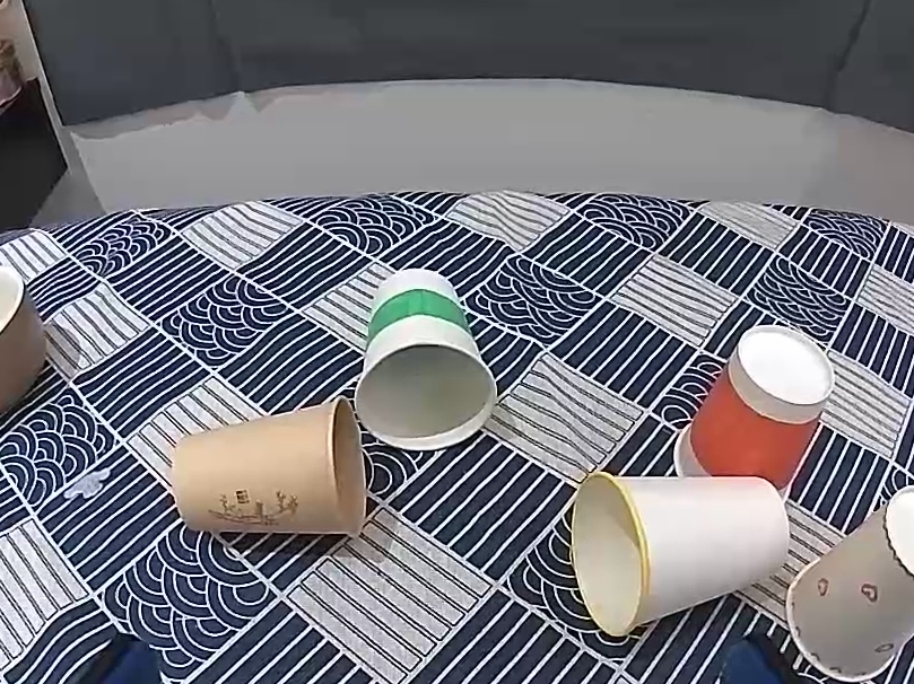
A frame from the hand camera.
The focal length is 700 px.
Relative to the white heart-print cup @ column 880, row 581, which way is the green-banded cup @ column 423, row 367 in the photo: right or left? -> left
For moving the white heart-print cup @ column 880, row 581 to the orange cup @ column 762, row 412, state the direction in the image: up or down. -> up
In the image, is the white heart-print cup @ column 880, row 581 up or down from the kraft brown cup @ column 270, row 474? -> down
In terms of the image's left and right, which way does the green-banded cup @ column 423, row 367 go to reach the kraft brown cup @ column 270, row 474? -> left
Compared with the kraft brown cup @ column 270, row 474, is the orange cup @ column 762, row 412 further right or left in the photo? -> right
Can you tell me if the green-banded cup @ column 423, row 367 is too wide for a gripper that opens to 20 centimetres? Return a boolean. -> false
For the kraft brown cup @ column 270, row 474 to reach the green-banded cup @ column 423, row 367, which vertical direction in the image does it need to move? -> up
